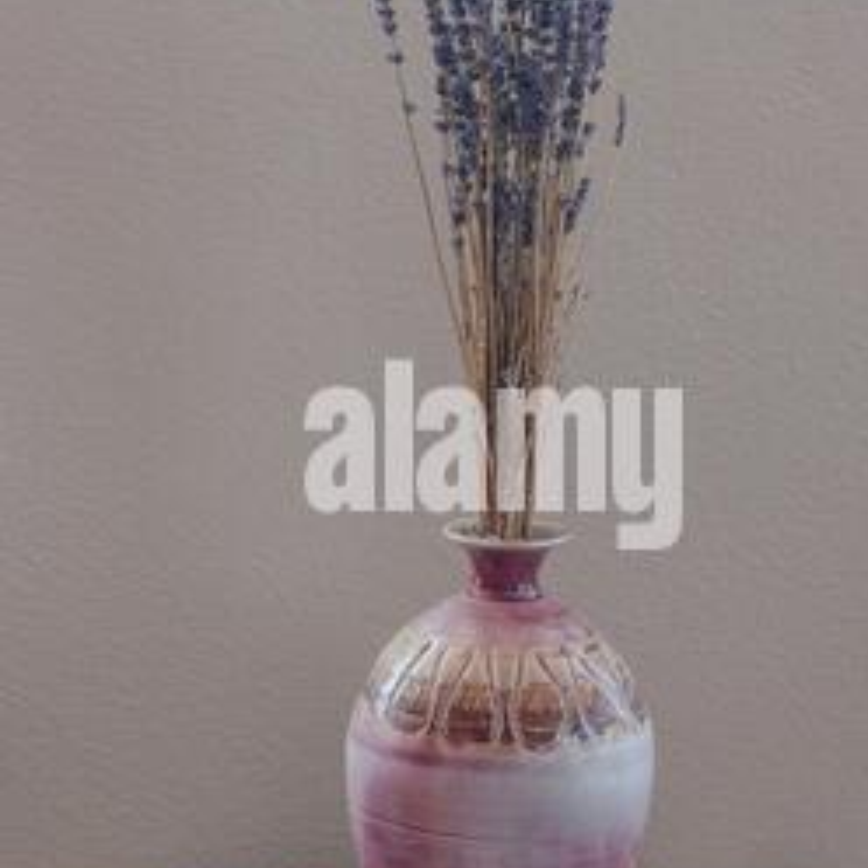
the pink glazed vase seen at (498, 782) distance from lens:
1.49 m
the vase rim seen at (505, 544) len:
0.06 m
lens-to-dried lavender bouquet seen at (509, 148) distance:
1.49 m
